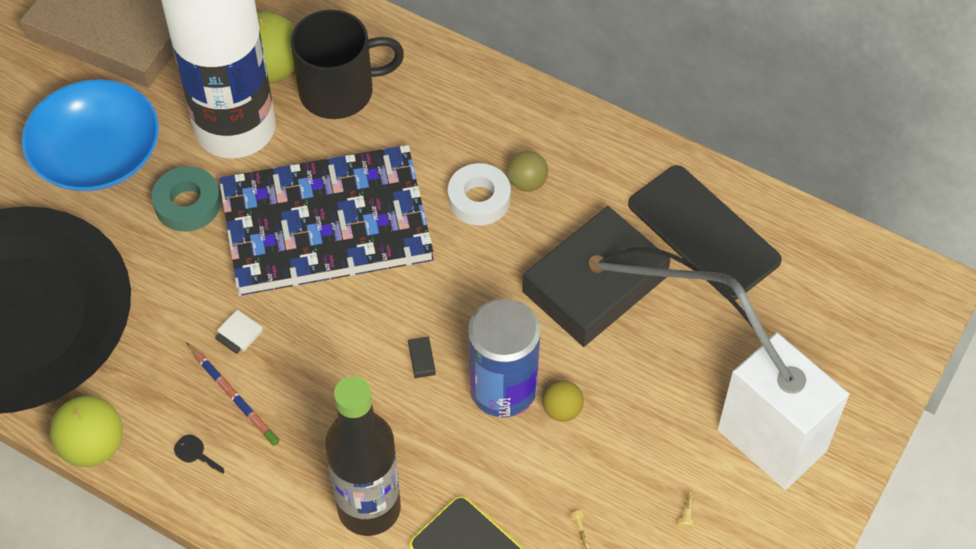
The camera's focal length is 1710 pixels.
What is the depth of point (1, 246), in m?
1.741
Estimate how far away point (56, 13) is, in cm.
187.4
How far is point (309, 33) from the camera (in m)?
1.819
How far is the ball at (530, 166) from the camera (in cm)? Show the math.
True size: about 4.2 cm
Edges: (513, 185), (541, 156)
Apparent size = sqrt((541 - 513)^2 + (185 - 156)^2) = 40 px
Depth = focal length * true size / apparent size = 1710 * 4.2 / 40 = 179.6 cm
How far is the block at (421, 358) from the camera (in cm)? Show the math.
True size: about 4.1 cm
Edges: (418, 337), (425, 376)
Apparent size = sqrt((425 - 418)^2 + (376 - 337)^2) = 40 px
Depth = focal length * true size / apparent size = 1710 * 4.1 / 40 = 175.3 cm
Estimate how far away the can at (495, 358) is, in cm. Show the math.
True size: about 6.4 cm
Edges: (469, 358), (538, 358)
Apparent size = 538 - 469 = 69 px
Depth = focal length * true size / apparent size = 1710 * 6.4 / 69 = 158.6 cm
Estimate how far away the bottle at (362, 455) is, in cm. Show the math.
True size: about 5.8 cm
Edges: (327, 460), (395, 452)
Apparent size = sqrt((395 - 327)^2 + (460 - 452)^2) = 68 px
Depth = focal length * true size / apparent size = 1710 * 5.8 / 68 = 145.9 cm
